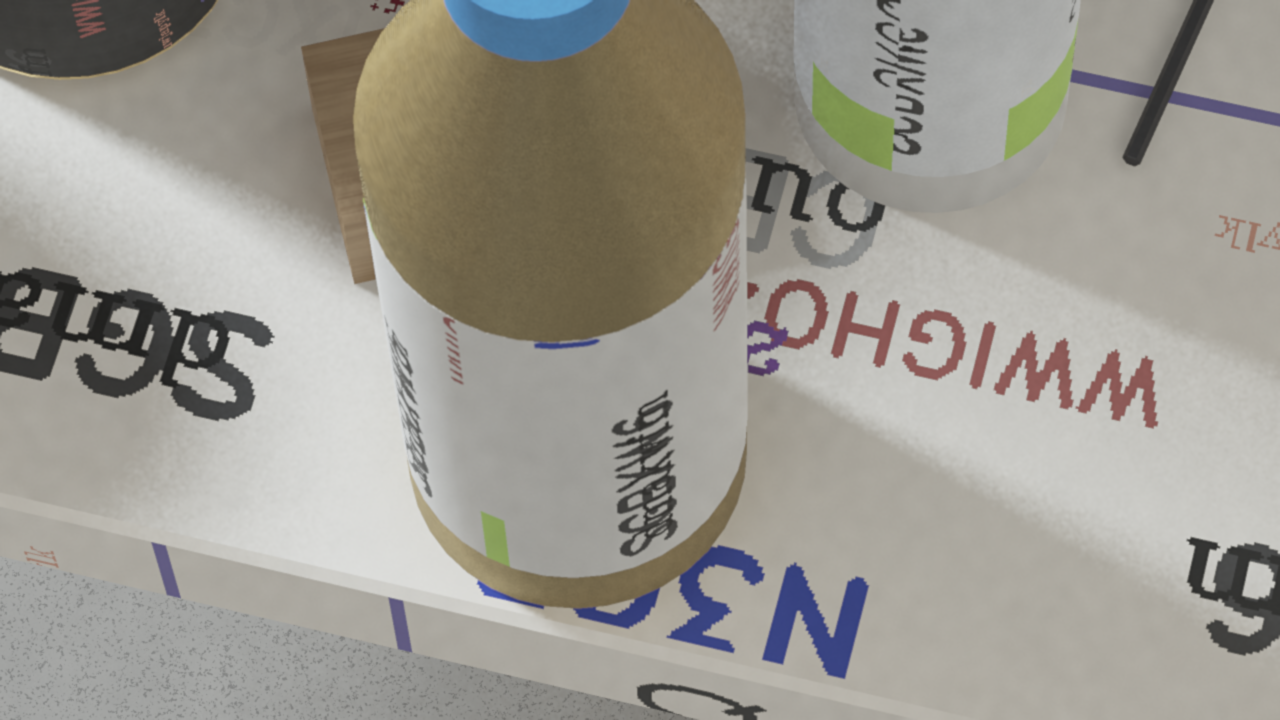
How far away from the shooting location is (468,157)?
73.3cm

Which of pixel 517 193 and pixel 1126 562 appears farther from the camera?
pixel 1126 562

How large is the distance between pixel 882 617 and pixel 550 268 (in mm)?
148

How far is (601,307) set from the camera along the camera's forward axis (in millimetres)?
753

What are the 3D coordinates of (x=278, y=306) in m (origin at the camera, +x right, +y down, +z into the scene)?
(-0.069, -0.010, 0.893)

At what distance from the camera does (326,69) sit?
0.886 metres

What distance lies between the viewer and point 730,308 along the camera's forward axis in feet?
2.604

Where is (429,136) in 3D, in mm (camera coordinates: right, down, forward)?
(-33, -35, 737)

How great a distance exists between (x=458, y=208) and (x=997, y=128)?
16.5 centimetres

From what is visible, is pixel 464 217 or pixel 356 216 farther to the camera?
pixel 356 216

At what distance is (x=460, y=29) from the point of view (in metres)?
0.715

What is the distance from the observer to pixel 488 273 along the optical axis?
745 mm

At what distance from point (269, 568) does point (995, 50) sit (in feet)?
0.547

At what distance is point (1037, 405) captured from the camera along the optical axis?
880mm

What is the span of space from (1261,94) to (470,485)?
0.616 feet

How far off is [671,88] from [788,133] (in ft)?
0.564

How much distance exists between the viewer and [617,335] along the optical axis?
0.764m

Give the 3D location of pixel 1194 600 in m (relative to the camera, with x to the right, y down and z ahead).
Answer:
(0.103, 0.045, 0.862)

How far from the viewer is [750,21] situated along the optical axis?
91.8 cm
